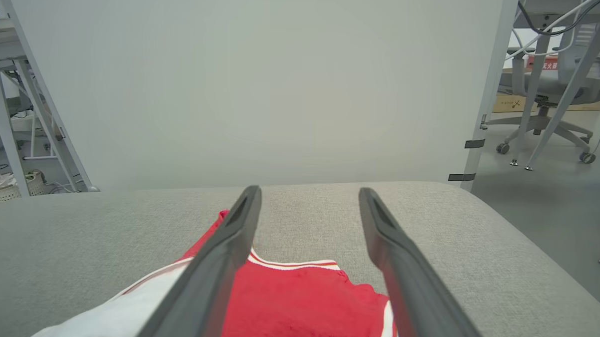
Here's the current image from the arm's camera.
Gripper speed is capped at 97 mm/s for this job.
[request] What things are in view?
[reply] A red and white garment, a grey surface, a pale upright panel, two gripper fingers, and an office chair and desk legs in the background.
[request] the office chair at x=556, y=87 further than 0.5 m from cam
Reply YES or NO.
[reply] YES.
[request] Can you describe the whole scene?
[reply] Two dark gripper fingers reach in from the bottom over a red and white piece of clothing on a grey surface. A plain pale panel stands behind it. Office furniture, including a wheeled chair, can be seen past the panel's edges.
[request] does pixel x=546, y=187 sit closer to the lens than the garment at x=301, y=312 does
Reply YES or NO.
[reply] NO.
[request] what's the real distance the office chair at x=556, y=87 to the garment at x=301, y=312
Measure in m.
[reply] ~1.814 m.
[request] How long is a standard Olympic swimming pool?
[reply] 50 metres
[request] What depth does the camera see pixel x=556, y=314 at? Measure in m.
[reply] ~0.225 m.
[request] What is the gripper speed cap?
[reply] 97 mm/s
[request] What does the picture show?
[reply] A gripper's two fingers are over a red and white garment lying on a grey surface in front of a pale panel.
